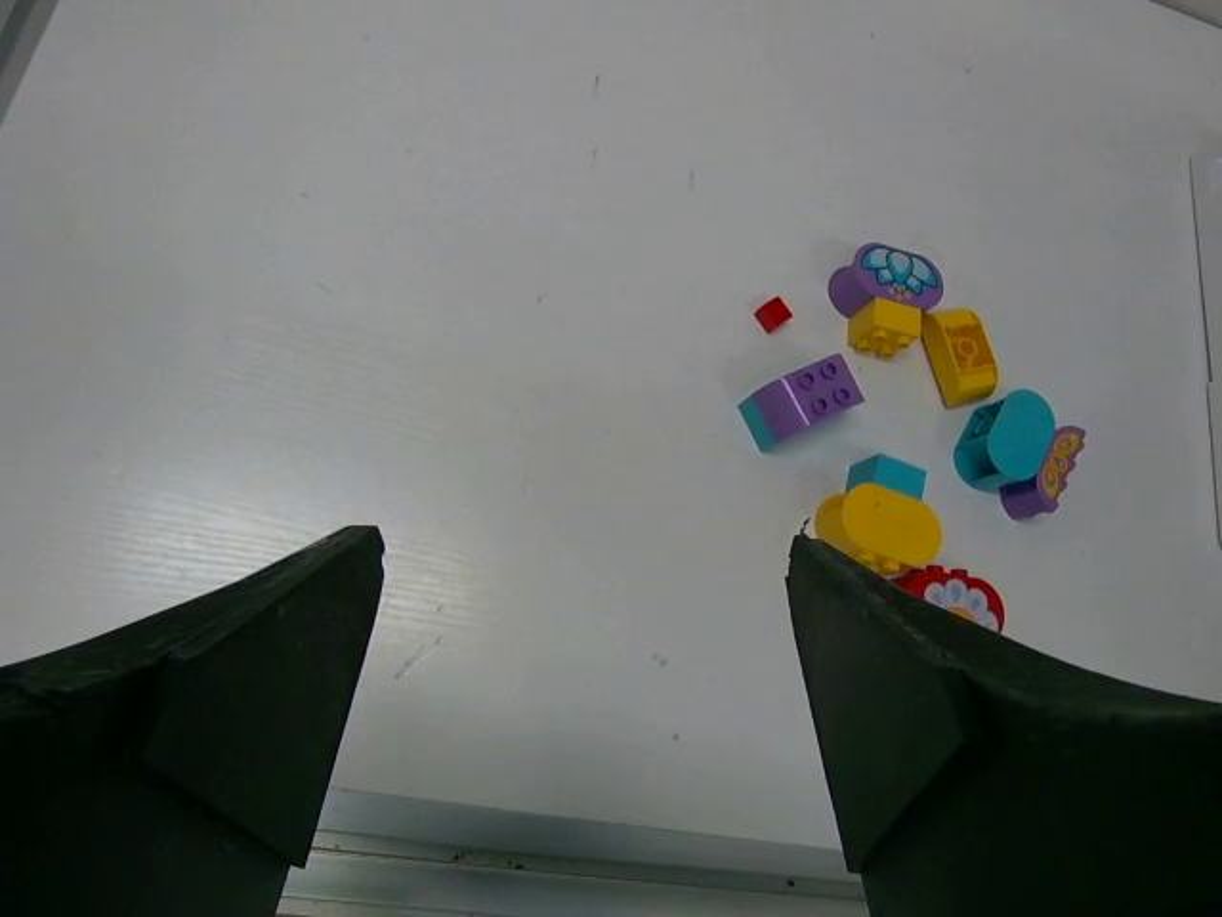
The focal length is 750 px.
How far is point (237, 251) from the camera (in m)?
0.395
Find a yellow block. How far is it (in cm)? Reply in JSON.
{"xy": [957, 344], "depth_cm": 46.9}
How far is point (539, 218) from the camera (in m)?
0.443
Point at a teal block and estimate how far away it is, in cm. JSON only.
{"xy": [881, 469], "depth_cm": 42.2}
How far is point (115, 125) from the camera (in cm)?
39.6
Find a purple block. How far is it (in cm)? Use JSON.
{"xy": [884, 272], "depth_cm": 45.6}
